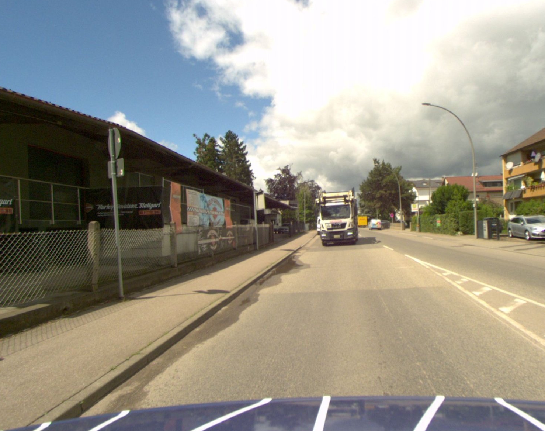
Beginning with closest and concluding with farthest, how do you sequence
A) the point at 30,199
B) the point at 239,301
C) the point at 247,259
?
the point at 239,301 → the point at 30,199 → the point at 247,259

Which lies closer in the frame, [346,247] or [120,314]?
[120,314]

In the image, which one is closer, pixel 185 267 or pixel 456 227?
pixel 185 267

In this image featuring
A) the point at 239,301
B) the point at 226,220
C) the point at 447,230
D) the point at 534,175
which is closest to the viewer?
the point at 239,301

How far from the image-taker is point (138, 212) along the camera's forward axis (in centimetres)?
1155

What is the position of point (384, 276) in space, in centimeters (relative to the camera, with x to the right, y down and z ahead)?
(338, 181, 949)

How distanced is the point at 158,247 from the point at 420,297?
824 cm

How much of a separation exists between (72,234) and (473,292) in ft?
44.6

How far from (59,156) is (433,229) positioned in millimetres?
31025

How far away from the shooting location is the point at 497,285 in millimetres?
7242

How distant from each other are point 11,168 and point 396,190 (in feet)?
171

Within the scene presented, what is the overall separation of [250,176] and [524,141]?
52601 millimetres

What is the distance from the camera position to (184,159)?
14370 mm

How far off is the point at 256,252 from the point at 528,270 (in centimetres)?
1286

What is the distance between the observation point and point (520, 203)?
3185 cm

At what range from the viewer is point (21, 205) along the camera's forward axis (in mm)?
9811

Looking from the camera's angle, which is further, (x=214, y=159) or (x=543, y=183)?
(x=214, y=159)

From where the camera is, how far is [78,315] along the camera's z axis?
20.6 feet

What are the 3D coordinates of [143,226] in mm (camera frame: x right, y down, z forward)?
(-3903, 372, 11482)

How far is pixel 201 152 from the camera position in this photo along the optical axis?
7204 cm

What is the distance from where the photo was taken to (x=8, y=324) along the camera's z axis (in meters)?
5.35

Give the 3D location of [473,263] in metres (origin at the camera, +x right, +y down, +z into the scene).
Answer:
(7.44, 1.75, 11.22)

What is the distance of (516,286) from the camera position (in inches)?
277
